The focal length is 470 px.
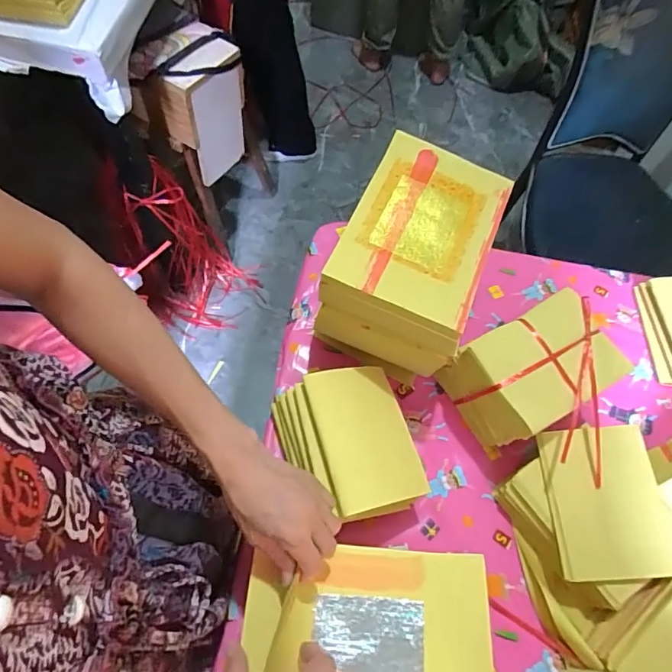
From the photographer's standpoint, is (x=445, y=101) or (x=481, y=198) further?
(x=445, y=101)

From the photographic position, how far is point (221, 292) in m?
1.56

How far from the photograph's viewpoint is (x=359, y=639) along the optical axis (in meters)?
0.45

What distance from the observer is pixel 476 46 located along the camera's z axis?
1925 millimetres

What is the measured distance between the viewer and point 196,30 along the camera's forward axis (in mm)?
1119

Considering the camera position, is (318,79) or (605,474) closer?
(605,474)

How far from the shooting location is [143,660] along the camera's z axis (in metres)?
0.36

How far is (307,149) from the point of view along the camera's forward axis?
1.79 metres

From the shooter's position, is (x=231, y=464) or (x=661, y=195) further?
(x=661, y=195)

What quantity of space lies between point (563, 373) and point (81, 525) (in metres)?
0.50

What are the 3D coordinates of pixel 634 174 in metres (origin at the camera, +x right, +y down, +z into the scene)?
(0.796, -0.431, 1.267)

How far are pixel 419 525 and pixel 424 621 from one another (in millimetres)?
134

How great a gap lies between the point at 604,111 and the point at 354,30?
1.35m

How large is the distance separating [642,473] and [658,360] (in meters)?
0.23

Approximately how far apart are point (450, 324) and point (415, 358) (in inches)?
3.56

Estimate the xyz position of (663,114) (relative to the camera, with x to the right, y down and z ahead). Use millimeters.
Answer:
(829, -562, 1201)

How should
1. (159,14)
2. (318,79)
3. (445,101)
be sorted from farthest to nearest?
(318,79)
(445,101)
(159,14)

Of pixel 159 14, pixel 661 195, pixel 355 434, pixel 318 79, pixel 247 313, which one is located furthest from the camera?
pixel 318 79

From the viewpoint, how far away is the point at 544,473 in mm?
556

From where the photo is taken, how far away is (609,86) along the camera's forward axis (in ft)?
3.75

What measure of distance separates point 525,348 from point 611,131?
3.320 feet

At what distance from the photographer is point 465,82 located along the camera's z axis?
6.373 ft

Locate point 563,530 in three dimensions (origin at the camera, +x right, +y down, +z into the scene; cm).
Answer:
(25.4, 21.7, 52.8)
